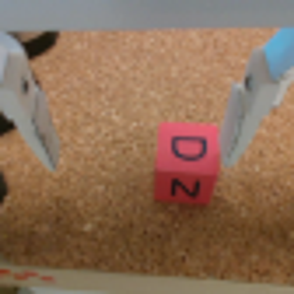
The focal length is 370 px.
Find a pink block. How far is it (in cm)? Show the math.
Position in the image: (187, 166)
Edges: (187, 124), (187, 201)
Apparent span = 201 - 124 = 77 px
True span: about 4.5 cm
Distance from the camera = focal length * true span / apparent span = 370 * 4.5 / 77 = 21.6 cm
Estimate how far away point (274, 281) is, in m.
0.200
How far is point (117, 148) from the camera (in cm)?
24.7
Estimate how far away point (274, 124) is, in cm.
26.0
